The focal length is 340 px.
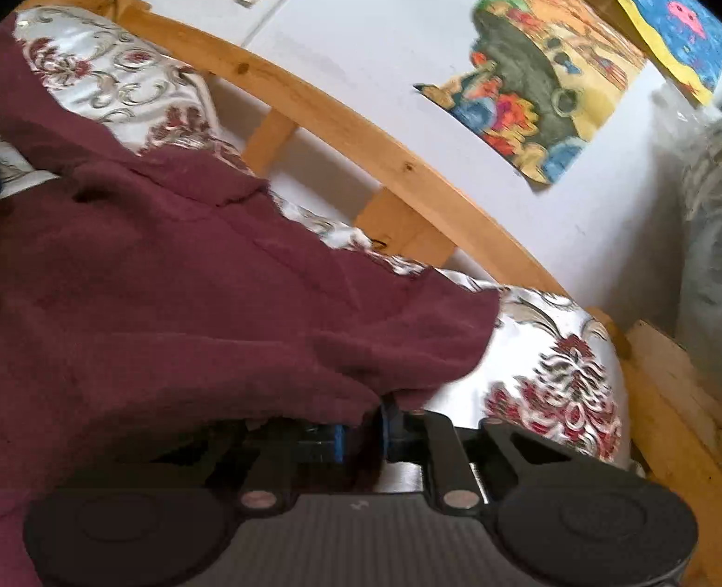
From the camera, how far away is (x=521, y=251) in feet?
1.27

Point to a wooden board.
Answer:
(673, 412)

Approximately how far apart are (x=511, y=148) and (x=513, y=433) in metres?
0.46

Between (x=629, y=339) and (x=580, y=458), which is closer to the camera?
(x=580, y=458)

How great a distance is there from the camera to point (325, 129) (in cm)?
40.3

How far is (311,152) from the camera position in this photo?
17.37 inches

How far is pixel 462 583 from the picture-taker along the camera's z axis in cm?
3.4

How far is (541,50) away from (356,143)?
333 mm

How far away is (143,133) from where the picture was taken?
34.2 cm

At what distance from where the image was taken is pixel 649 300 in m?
0.42

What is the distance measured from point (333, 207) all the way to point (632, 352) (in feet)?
1.52

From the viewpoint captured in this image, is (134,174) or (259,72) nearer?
(134,174)

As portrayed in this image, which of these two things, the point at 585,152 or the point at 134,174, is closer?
the point at 134,174

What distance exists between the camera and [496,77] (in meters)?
0.40

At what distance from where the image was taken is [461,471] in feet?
0.20

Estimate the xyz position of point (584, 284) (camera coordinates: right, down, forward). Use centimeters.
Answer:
(33.8, -1.8, 44.6)

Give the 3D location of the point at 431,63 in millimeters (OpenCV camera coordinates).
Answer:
(102, -338, 418)

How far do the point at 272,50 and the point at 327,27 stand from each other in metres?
0.10
